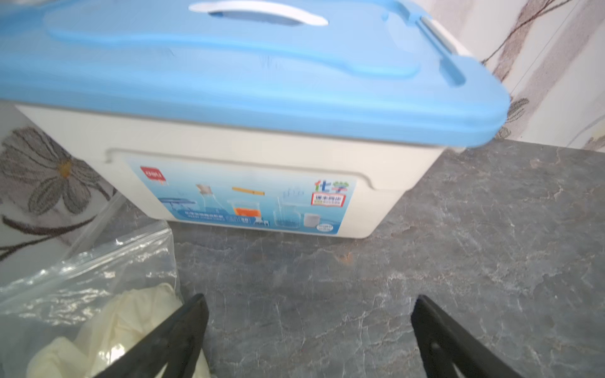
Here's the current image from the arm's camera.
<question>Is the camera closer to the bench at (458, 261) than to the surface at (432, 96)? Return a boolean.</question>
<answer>false</answer>
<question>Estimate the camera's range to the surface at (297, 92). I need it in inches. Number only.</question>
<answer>4.0</answer>
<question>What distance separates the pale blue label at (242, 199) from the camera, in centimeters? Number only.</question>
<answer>19.1</answer>
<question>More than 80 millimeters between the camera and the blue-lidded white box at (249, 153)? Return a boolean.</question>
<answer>true</answer>
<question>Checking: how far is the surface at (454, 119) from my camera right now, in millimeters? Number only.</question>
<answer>108</answer>
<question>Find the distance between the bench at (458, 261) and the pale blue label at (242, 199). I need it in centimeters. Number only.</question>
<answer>25.3</answer>
